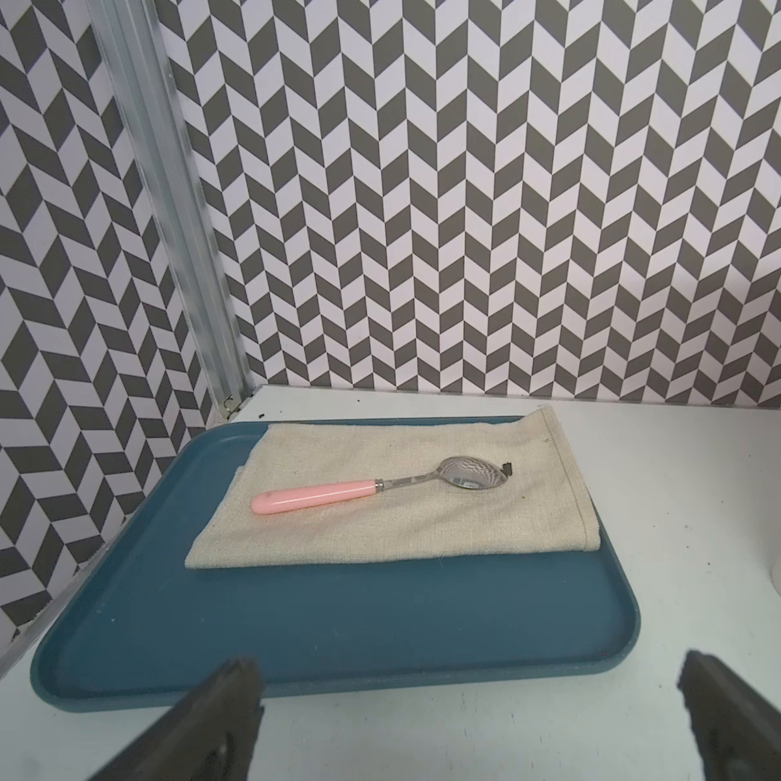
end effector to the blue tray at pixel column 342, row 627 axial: 10.6 centimeters
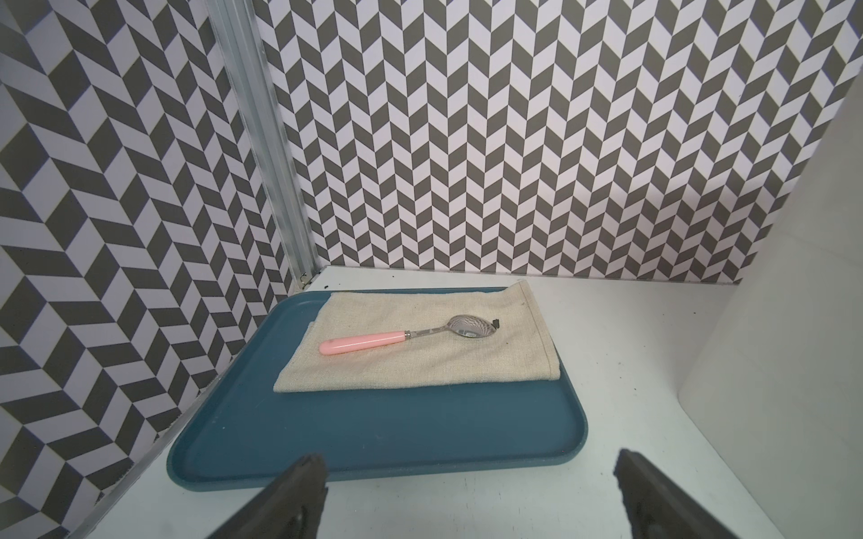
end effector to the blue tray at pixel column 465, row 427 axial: 11.1 centimeters
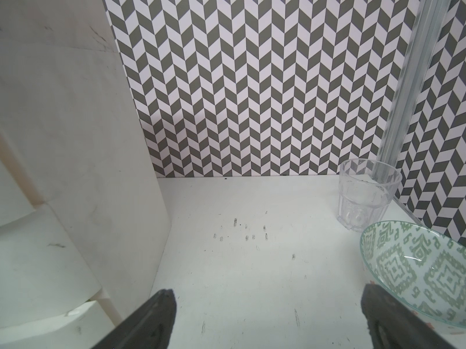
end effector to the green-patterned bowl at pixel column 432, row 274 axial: 9.3 centimeters
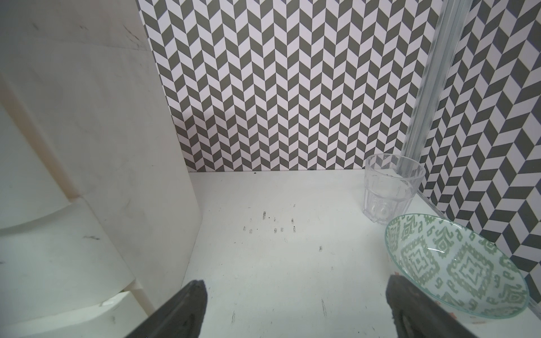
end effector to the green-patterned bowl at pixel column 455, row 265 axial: 9.3 centimeters
